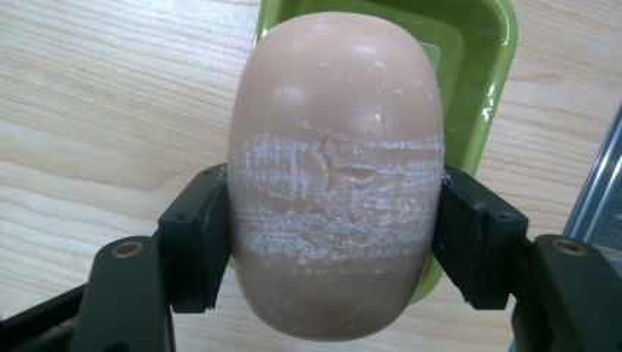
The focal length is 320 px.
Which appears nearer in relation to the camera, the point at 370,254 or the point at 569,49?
the point at 370,254

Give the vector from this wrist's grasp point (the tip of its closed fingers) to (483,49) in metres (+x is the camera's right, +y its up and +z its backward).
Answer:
(0.057, 0.055, -0.009)

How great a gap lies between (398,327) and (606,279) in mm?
132

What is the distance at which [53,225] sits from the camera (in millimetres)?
156

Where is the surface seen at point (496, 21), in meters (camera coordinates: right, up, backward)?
(0.067, 0.055, -0.113)

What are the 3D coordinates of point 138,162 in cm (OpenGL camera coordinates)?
(-8.1, 0.6, -15.0)

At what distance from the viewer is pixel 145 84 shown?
0.144m

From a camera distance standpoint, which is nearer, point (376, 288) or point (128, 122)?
point (376, 288)

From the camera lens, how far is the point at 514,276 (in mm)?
69

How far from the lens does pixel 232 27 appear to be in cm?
14.0

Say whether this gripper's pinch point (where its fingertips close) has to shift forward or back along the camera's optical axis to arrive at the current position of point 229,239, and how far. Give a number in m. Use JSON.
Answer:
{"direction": "back", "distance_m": 0.032}

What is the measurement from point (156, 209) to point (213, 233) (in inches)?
3.88

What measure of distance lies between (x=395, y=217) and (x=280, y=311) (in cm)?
3.4

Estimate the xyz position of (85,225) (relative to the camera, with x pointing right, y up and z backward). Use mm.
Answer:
(-111, -24, -156)

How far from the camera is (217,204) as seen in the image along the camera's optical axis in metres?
0.074

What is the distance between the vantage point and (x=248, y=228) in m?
0.071

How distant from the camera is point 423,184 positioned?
2.73 inches

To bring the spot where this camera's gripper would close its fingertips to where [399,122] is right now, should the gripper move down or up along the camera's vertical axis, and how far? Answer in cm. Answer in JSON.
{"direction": "up", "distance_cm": 1.7}

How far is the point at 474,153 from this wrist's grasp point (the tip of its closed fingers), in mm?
55

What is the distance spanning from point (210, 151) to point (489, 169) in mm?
137

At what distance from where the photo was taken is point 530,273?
6.5cm

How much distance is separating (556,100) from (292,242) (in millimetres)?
159

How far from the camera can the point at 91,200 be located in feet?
0.505

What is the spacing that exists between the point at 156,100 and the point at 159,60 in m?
0.018

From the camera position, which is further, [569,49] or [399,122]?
[569,49]
